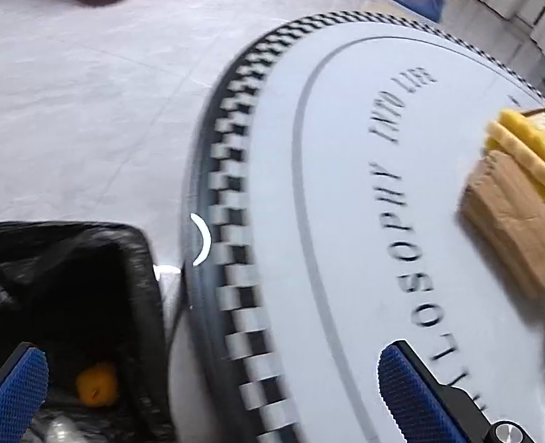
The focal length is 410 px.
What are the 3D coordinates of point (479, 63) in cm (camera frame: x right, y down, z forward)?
(32.7, -24.4, 54.5)

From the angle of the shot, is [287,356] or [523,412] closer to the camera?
[287,356]

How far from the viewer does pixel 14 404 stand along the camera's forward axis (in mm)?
78

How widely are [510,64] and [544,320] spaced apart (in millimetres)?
2492

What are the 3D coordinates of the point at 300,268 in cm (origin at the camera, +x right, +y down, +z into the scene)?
(1.6, 2.6, 22.3)

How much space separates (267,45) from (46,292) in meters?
0.341

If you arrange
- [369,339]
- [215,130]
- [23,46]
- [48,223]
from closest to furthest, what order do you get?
[369,339] < [215,130] < [48,223] < [23,46]

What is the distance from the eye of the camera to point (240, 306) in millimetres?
198

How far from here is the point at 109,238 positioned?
38.9cm

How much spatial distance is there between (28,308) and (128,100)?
23.62 inches

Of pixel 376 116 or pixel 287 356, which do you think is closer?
pixel 287 356

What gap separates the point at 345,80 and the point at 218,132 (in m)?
0.156

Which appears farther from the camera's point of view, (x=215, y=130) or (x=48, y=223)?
(x=48, y=223)

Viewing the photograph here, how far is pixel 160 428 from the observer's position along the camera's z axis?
341 millimetres

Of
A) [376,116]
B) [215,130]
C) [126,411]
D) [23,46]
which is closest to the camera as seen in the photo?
[215,130]

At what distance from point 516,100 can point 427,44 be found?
16.3cm

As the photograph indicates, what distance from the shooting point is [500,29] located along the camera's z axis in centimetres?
266.6

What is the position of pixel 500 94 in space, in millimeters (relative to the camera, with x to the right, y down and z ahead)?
(329, -181, 501)

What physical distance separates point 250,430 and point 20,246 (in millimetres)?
355

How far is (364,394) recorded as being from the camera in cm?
19.3

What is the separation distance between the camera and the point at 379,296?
23.0cm

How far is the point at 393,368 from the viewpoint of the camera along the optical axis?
0.347 ft

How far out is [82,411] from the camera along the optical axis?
462 mm
